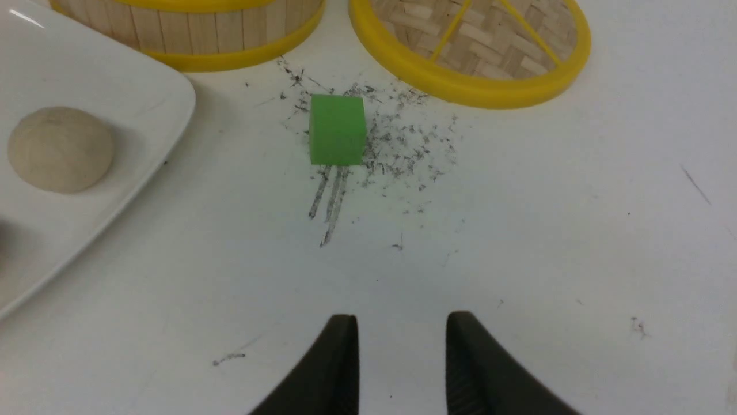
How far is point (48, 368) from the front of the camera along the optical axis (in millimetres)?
259

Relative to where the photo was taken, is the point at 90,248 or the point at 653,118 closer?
the point at 90,248

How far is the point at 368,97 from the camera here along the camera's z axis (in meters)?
0.405

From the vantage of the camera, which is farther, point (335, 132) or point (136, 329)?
point (335, 132)

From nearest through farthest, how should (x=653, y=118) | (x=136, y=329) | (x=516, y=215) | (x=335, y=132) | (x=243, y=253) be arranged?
(x=136, y=329), (x=243, y=253), (x=335, y=132), (x=516, y=215), (x=653, y=118)

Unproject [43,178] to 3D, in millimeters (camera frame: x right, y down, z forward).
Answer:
(-185, -21, 288)

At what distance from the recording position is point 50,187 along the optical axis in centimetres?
29.3

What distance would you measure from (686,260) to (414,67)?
242mm

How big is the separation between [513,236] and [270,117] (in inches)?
7.50

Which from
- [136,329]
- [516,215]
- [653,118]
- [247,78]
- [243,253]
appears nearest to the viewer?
[136,329]

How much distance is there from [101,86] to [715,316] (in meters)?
0.439

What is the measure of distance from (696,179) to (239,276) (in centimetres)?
35.6

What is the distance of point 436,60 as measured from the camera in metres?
0.413

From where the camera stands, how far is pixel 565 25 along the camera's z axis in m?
0.462

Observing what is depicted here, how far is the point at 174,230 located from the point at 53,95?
0.134 meters

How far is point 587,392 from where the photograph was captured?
30.0cm

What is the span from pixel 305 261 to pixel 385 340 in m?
0.068

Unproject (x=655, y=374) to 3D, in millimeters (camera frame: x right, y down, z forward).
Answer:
(165, 94, 314)

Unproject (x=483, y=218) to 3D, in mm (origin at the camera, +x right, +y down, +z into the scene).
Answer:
(71, 1, 357)

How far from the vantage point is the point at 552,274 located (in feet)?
1.122

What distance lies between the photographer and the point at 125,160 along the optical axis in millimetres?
328

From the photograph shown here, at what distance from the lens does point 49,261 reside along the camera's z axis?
28.5cm

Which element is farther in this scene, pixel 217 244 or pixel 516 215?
pixel 516 215
